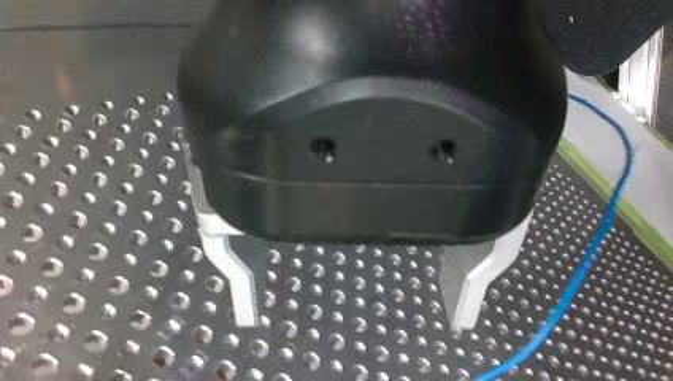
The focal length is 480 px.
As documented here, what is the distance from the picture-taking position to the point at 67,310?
0.674 ft
